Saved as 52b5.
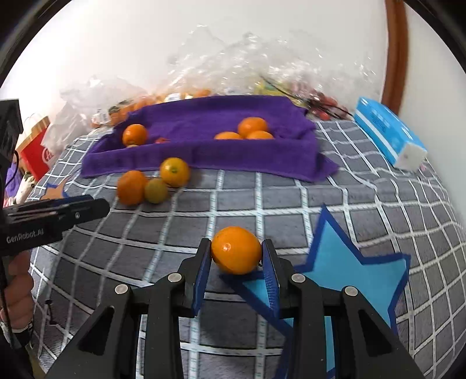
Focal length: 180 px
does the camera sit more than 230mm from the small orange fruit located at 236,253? no
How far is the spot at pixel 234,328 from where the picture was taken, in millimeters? roughly 92mm
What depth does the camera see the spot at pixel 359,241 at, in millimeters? roughly 130mm
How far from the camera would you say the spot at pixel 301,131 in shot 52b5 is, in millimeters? roughly 217mm
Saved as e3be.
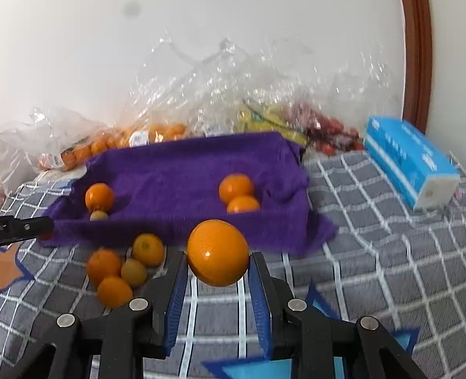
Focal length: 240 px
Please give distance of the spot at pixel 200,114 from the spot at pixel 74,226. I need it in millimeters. roughly 315mm
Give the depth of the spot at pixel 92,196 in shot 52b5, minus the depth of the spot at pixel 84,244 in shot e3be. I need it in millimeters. -72mm
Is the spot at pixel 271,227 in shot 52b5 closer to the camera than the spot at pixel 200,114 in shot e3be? yes
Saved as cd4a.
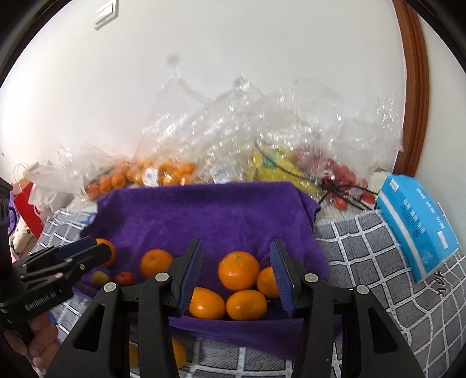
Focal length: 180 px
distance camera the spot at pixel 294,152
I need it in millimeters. roughly 271mm
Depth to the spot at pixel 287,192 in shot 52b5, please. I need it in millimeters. roughly 164mm
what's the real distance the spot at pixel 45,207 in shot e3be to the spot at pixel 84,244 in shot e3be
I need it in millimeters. roughly 182mm
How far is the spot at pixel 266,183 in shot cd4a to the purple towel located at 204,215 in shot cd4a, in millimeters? roughly 107mm
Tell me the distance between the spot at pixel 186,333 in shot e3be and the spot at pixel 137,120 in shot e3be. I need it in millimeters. roughly 440mm
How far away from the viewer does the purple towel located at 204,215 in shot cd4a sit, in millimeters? roughly 272mm
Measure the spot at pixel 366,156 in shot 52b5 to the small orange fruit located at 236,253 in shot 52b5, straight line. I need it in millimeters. roughly 246mm
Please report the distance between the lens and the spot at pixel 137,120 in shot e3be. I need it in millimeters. roughly 481mm
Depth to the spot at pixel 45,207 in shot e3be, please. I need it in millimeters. roughly 349mm
